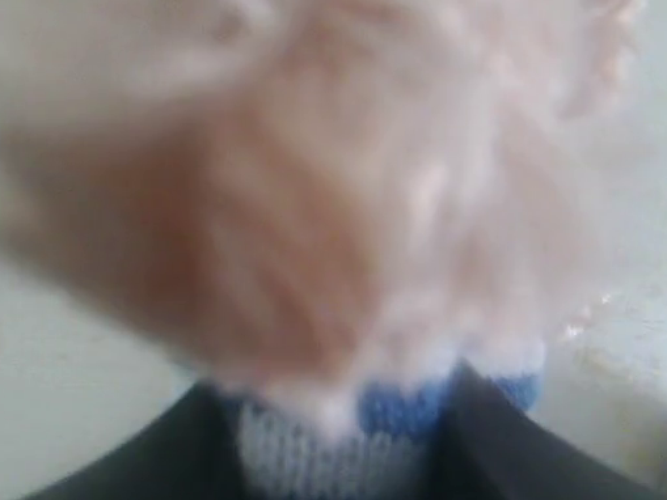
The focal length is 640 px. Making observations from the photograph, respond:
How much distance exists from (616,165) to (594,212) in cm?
3.3

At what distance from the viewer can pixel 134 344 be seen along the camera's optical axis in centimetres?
22.1

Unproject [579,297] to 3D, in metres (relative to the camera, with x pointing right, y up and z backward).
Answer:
(0.116, -0.022, -0.306)

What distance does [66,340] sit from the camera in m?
0.213

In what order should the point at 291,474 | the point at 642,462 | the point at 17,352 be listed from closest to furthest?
the point at 291,474
the point at 17,352
the point at 642,462

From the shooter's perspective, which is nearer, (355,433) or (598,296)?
(355,433)

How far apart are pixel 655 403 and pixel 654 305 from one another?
48 millimetres

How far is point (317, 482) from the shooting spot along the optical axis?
0.096 metres

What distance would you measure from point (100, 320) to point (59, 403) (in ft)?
0.093

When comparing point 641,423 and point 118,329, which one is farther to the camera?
point 641,423

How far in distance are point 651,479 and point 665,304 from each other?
0.281 ft

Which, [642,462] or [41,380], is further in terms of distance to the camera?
[642,462]

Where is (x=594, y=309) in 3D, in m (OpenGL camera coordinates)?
(0.123, -0.028, -0.308)

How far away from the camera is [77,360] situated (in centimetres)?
21.3

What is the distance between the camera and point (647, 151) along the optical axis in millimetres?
348

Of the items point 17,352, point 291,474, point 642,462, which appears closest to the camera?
point 291,474

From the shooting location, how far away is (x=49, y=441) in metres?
0.205

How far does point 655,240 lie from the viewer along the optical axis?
1.101 feet

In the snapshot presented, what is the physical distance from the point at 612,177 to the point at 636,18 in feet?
0.345

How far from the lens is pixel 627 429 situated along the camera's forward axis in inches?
11.69

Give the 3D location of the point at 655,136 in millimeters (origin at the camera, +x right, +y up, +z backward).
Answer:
(176, 62, -353)

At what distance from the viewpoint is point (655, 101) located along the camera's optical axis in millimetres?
359

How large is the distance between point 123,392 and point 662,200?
0.934 feet
